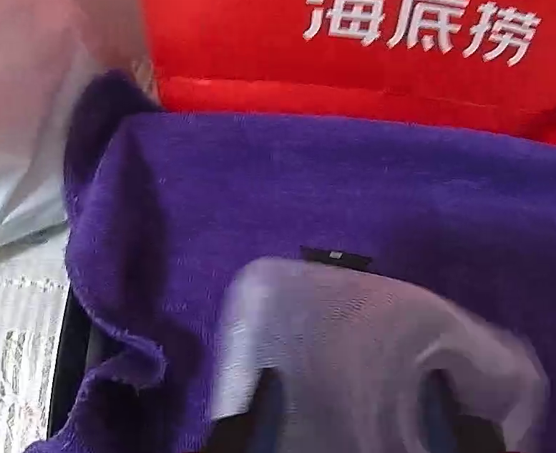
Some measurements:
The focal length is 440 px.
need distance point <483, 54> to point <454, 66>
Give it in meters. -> 0.014m
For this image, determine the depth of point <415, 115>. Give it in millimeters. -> Around 194mm.
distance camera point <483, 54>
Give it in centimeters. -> It's roughly 16.4cm from the lens.
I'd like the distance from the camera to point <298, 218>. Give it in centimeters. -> Approximately 19.8cm.
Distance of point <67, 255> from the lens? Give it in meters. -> Point <67, 255> sits about 0.154m away.
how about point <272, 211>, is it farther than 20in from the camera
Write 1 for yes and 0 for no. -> 0
